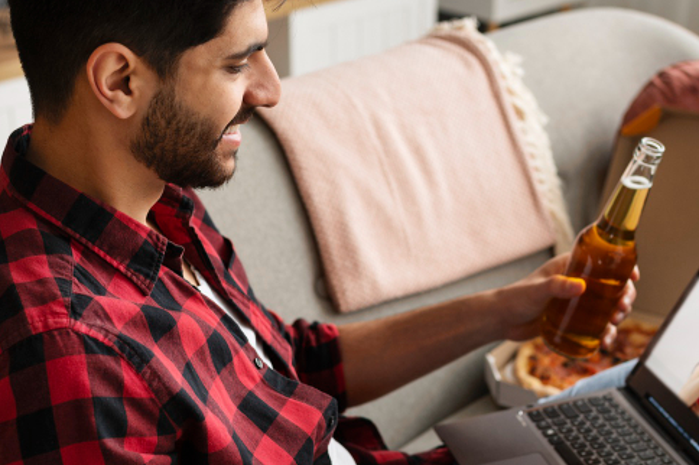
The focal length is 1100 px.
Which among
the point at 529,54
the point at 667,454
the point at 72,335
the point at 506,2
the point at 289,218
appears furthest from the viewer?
the point at 506,2

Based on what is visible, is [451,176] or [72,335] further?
[451,176]

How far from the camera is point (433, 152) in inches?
66.6

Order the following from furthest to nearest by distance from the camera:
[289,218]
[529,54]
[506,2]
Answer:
[506,2] → [529,54] → [289,218]

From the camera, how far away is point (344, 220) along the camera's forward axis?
1559 mm

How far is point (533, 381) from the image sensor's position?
1.58 meters

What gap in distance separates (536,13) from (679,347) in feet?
8.71

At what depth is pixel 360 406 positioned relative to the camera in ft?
4.94

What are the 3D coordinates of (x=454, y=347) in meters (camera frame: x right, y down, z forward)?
(0.13, 0.14, 1.34)

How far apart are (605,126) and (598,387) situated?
0.61 meters

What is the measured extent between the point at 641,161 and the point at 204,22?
1.61 feet

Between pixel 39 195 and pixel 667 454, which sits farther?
pixel 667 454

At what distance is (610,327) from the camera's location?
4.26 feet

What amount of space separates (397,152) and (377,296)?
232 millimetres

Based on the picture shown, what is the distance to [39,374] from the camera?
798 millimetres

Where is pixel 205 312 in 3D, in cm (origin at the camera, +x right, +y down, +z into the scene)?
(-13, 7, 100)

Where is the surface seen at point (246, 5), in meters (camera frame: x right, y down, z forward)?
(-0.09, -0.19, 0.93)

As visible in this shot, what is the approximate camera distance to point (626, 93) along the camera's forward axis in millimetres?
1952

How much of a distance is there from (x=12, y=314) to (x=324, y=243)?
76 centimetres

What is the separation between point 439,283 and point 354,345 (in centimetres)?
33

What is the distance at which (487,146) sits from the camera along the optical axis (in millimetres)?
1742

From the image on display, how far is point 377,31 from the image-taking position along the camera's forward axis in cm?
326

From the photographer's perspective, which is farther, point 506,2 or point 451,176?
point 506,2
